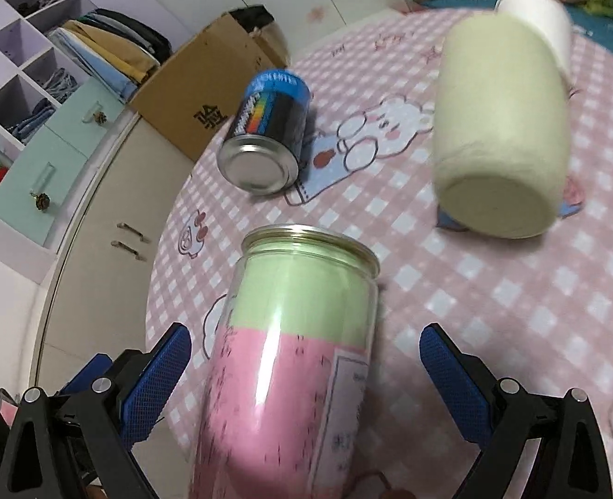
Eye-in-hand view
Which has the larger depth value, the surface at (x=318, y=399) or the surface at (x=317, y=212)?
Answer: That's the surface at (x=317, y=212).
Tell me the distance from the viewpoint to the surface at (x=152, y=381).
Answer: Its depth is about 77 mm.
Determine whether the surface at (x=283, y=62) is located at a distance greater than 3000 mm from the camera.
Answer: Nope.
Give the 3D distance separating the surface at (x=317, y=212) and the surface at (x=181, y=281).
Answer: They're about 151 mm apart.
Out of the surface at (x=181, y=281) and the surface at (x=119, y=312), which is closer in?
Answer: The surface at (x=181, y=281).
